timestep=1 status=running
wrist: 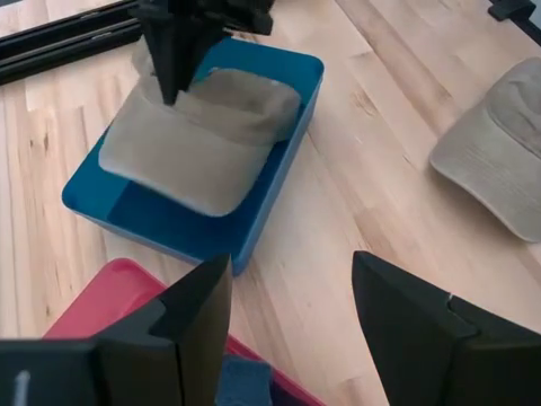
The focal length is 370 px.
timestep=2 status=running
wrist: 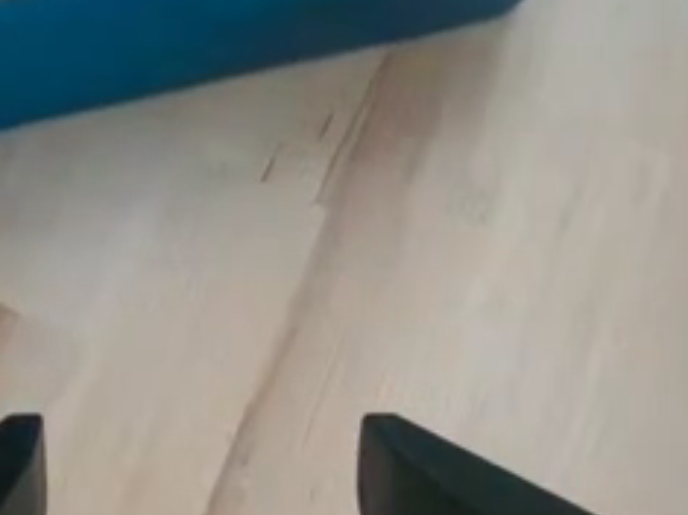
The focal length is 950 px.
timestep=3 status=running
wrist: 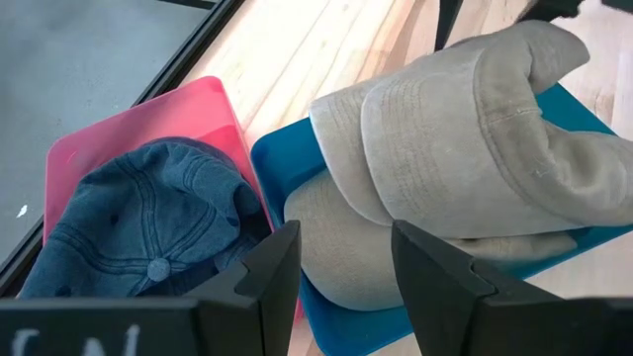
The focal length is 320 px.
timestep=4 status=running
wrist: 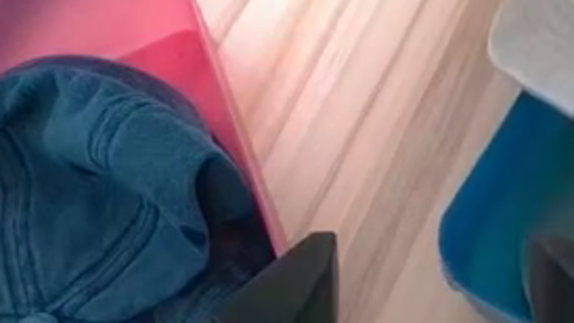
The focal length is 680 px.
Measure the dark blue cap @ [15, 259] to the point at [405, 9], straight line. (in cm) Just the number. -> 21.6
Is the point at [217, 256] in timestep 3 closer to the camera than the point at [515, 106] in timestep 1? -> yes
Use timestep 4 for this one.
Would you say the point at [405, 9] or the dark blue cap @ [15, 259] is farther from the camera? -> point at [405, 9]
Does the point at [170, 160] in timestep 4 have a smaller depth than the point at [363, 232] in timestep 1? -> yes
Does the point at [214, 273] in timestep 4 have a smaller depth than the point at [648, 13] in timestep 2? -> yes
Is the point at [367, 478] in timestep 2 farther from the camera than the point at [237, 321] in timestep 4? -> yes
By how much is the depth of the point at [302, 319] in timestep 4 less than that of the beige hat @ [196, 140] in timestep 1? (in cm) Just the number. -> 23.4
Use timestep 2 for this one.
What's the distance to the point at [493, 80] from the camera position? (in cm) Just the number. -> 31.5
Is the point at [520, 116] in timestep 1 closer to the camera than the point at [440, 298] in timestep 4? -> no
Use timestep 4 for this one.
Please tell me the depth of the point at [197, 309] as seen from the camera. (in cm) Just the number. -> 25.9
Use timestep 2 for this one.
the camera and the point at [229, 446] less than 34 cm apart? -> yes
